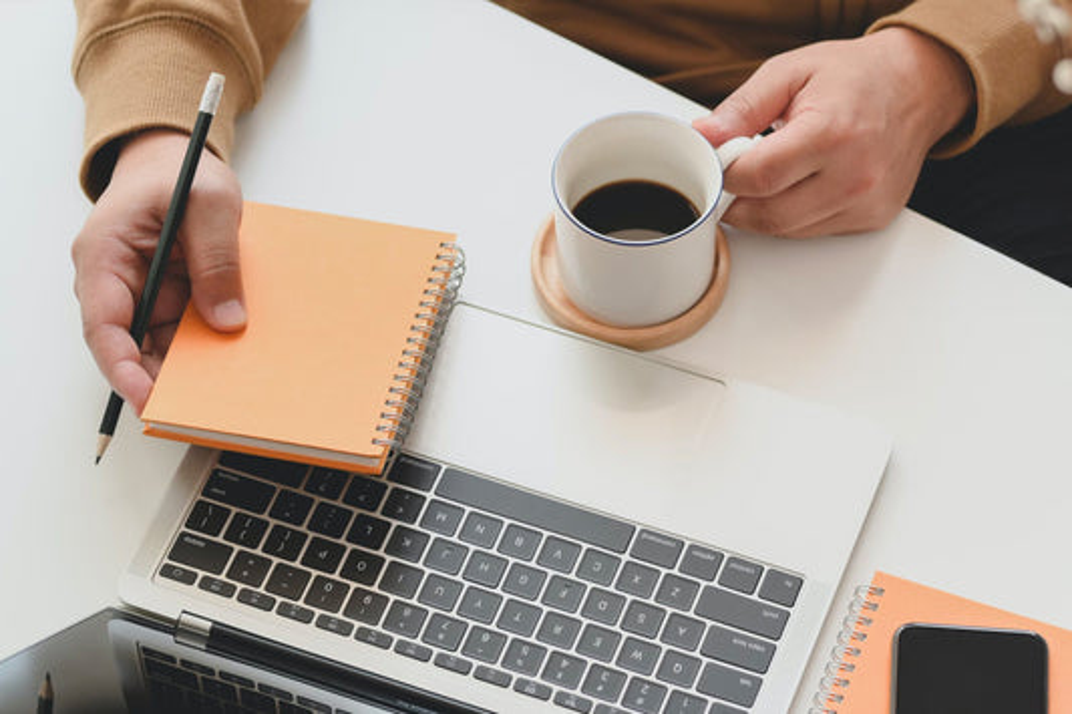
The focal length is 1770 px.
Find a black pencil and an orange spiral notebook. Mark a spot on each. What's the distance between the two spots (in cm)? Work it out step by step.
Black pencil: at (165, 242), depth ≈ 83.5 cm
Orange spiral notebook: at (314, 340), depth ≈ 83.2 cm
Difference in the image plane ≈ 8.4 cm
Depth difference = 83.5 − 83.2 = 0.3 cm
Straight-line distance = √(difference in the image plane² + depth difference²) = √(8.4² + 0.3²) = 8.4 cm
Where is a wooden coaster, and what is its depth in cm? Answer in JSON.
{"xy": [612, 332], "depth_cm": 85.0}
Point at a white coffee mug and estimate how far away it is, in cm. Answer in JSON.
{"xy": [650, 258], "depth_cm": 79.2}
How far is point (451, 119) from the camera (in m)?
0.928
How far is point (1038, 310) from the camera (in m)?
0.847
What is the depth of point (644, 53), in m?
0.982
